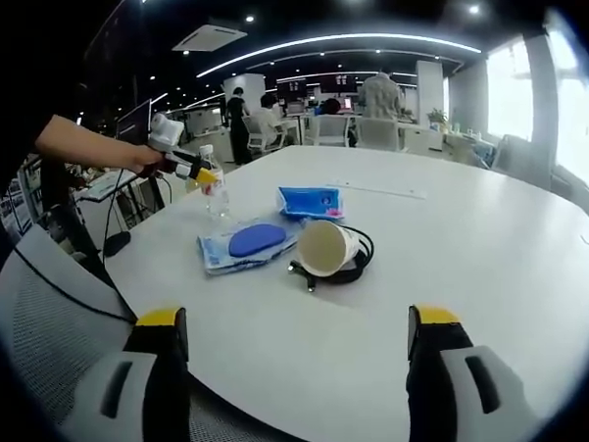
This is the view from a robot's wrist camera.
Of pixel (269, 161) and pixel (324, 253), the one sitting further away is pixel (269, 161).
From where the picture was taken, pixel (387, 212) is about 44.7cm away.
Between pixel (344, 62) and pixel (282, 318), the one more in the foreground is pixel (282, 318).
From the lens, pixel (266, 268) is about 32.6cm away.
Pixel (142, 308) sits 24.7cm from the camera.
